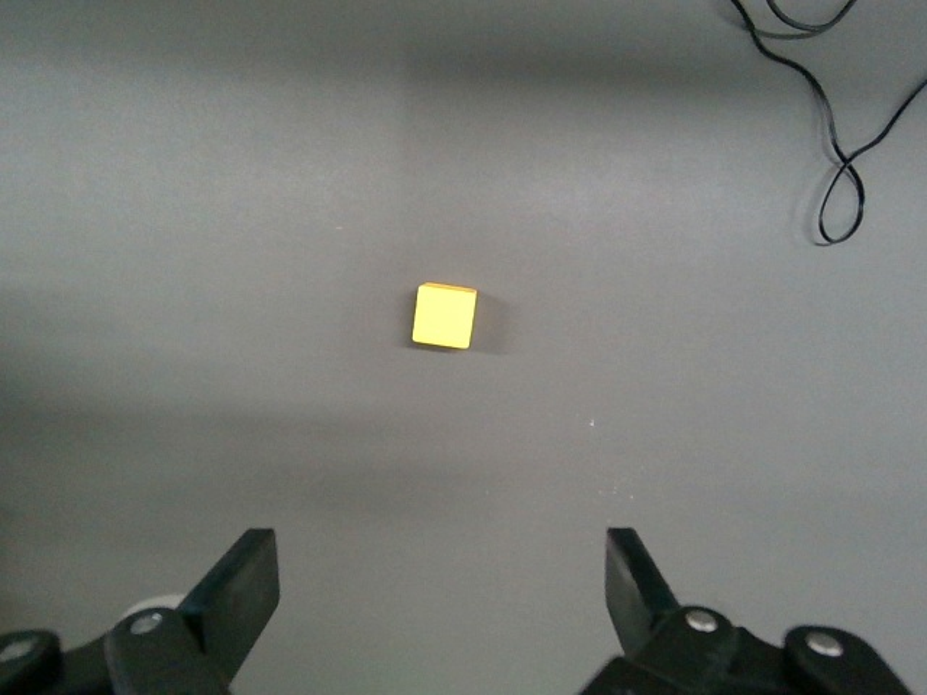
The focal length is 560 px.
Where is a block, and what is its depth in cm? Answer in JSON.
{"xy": [445, 307], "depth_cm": 49.7}
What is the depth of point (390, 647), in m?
0.597
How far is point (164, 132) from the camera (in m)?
0.524
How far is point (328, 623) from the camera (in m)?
0.595
